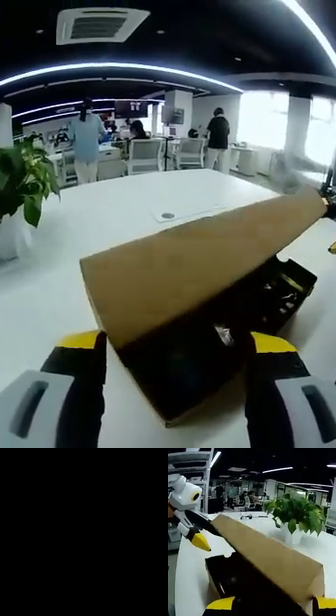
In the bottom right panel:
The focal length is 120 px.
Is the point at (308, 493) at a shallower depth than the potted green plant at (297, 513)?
Nope.

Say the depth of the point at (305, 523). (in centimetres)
Somewhere near 60.7 cm.

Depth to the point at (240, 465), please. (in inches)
About 217.8 in from the camera.

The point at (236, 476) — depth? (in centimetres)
Looks like 633.7 cm.

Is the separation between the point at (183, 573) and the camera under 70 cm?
Yep.

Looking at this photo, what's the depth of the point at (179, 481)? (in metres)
0.235 m, roughly.

